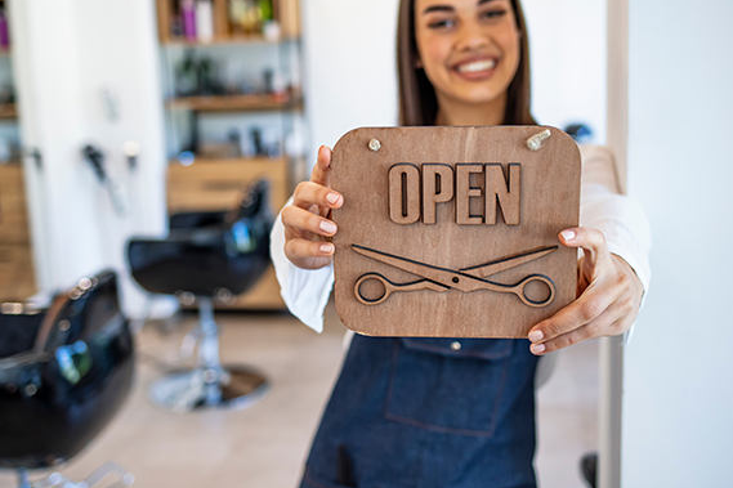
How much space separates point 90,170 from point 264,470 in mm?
2268

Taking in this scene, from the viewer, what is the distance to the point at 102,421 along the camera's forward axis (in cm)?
216

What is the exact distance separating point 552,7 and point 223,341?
98.5 inches

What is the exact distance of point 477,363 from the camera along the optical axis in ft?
4.14

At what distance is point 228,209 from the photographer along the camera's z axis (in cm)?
441

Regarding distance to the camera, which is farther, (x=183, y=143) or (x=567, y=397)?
(x=183, y=143)

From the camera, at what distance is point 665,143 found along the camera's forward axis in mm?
1066

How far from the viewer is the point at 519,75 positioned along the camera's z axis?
1.29 m

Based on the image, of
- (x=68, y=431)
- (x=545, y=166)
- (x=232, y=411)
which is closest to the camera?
(x=545, y=166)

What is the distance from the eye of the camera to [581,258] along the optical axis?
0.91 m

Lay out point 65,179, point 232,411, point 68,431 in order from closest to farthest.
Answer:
point 68,431, point 232,411, point 65,179

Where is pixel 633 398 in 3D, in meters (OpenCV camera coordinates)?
(0.38, 0.22, 1.14)

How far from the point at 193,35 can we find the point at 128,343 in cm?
274

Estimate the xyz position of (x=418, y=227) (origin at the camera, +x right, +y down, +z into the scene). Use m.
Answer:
(0.06, -0.02, 0.85)

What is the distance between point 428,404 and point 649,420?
0.33 meters

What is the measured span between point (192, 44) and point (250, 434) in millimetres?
2338

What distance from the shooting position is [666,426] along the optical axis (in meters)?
1.13

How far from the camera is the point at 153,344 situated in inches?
169

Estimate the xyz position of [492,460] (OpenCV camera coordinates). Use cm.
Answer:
(20, 34, 126)

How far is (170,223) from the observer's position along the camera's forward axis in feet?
14.0

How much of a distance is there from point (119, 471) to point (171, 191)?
1.96 meters

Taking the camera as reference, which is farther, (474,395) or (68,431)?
(68,431)
